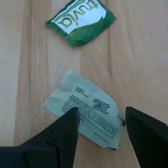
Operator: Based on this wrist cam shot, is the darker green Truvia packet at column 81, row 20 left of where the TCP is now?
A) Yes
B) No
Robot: A)
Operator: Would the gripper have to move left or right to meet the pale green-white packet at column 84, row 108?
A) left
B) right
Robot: A)
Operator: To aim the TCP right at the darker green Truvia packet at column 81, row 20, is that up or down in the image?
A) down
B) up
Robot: B)
